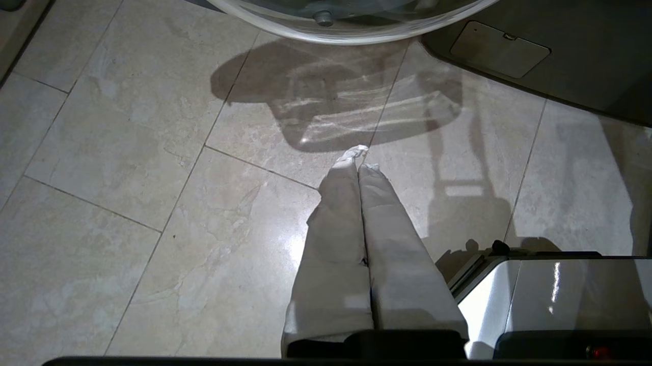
The distance between the lens and the surface at [183, 41] is 76.7 cm.
The distance between the lens and the surface at [230, 169] is 71.6 cm.
The distance between the lens and the surface at [594, 196] is 70.6 cm.
The distance between the lens and the surface at [162, 173] is 71.4 cm.
The distance between the lens and the surface at [628, 241] is 68.9 cm.
